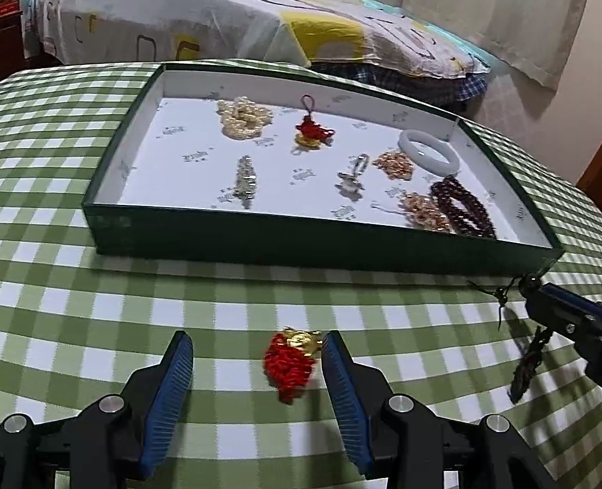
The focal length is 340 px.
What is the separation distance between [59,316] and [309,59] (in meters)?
0.529

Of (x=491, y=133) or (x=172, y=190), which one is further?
(x=491, y=133)

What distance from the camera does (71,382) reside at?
0.104 meters

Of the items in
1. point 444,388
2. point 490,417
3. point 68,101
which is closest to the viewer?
point 490,417

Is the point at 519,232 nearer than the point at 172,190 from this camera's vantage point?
No

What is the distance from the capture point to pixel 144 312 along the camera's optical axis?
5.36 inches

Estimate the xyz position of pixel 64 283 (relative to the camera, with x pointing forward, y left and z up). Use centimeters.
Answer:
(13.2, 11.3, -1.8)

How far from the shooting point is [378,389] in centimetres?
8.5

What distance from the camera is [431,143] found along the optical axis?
334 mm

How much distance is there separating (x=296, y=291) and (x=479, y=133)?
530mm

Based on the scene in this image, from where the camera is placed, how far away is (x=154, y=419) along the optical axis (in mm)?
64

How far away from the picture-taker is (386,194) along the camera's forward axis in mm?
246

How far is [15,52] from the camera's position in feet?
3.587

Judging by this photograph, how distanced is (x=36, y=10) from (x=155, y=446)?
2190mm

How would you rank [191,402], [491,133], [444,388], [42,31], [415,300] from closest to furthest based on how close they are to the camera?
1. [191,402]
2. [444,388]
3. [415,300]
4. [491,133]
5. [42,31]

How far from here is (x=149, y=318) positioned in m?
0.135

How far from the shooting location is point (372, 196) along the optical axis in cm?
23.8

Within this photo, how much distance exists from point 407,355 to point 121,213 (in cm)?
15.0

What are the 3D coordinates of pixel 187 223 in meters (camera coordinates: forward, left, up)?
(0.141, 0.049, 0.009)

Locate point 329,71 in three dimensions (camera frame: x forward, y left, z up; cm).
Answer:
(55.9, -6.0, 31.5)

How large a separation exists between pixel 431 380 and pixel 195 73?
0.304 m

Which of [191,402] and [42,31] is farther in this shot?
[42,31]

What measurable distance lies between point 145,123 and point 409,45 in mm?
923
